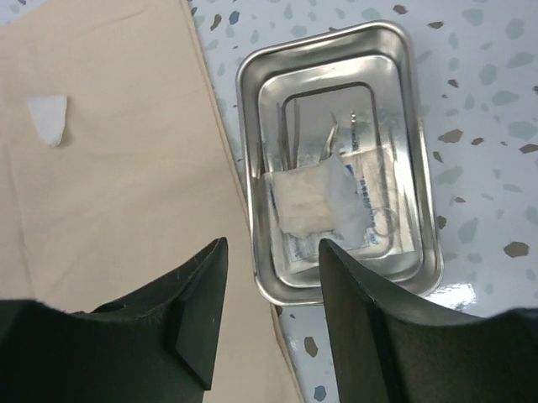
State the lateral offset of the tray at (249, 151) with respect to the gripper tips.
I'd say 2.5cm to the left.

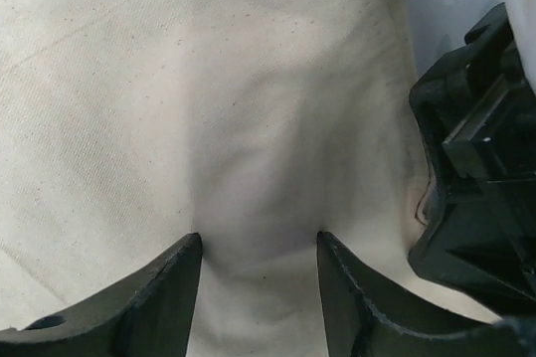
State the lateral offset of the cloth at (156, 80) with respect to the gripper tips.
I'd say 3.3cm to the left.

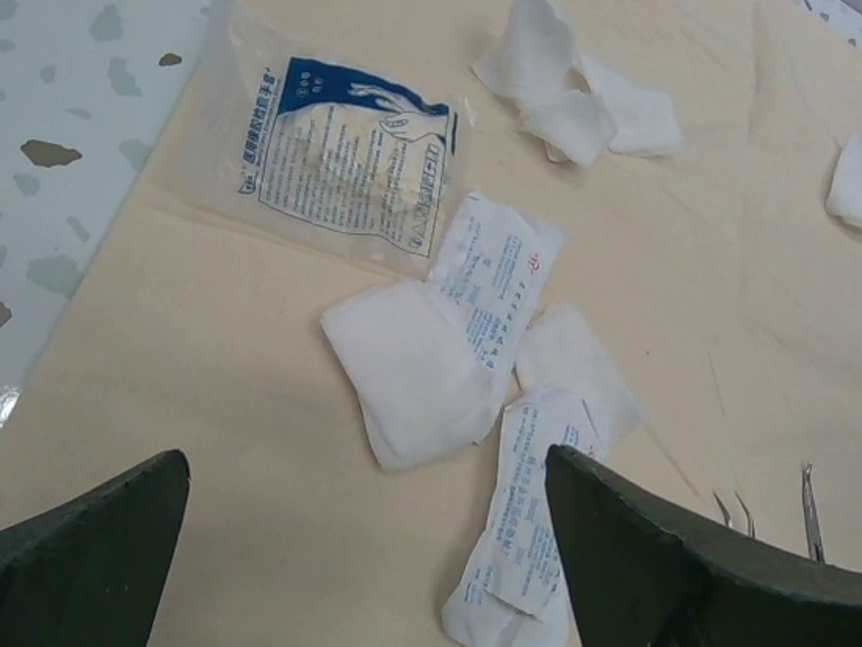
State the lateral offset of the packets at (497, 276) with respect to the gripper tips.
I'd say 5.2cm to the right.

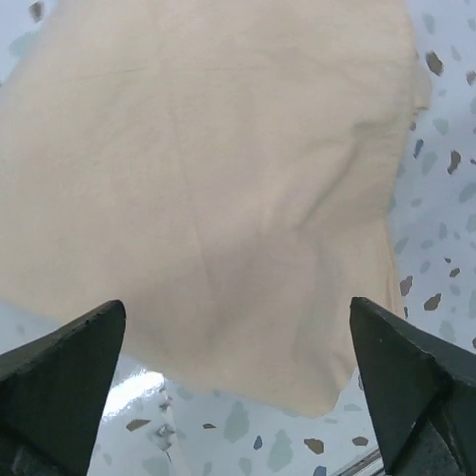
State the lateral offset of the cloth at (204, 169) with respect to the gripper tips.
I'd say 2.5cm to the left.

